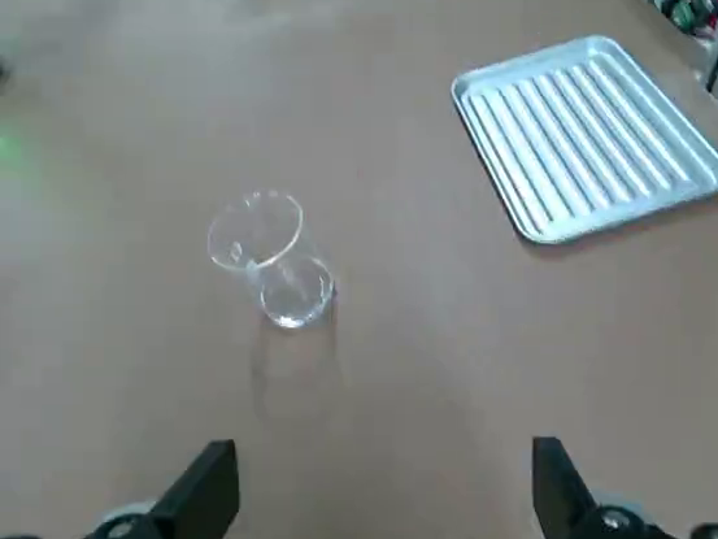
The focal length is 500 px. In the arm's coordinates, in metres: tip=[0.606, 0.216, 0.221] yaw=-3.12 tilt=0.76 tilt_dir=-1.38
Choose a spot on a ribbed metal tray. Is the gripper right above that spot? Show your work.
Ribbed metal tray: at (587, 151)
Where the gripper would land: (459, 537)
Gap right in the picture ≈ 0.148 m
Gap up in the picture ≈ 0.338 m
Picture right, in the arm's axes = (cos(yaw), sin(yaw)) = (cos(-3.12), sin(-3.12)) = (-1.000, -0.022)
Picture up, in the arm's axes = (-sin(yaw), cos(yaw)) = (0.022, -1.000)
Move = gap right · picture right + gap up · picture up = 0.148 · (-1.000, -0.022) + 0.338 · (0.022, -1.000) = (-0.141, -0.341) m
Goal = tip + move = (0.606, 0.216) + (-0.141, -0.341) = (0.465, -0.125) m
Distance to move = √((-0.141)² + (-0.341)²) = 0.369 m
Lined up (within 0.02 m)? 0.369 ≥ 0.02, so no
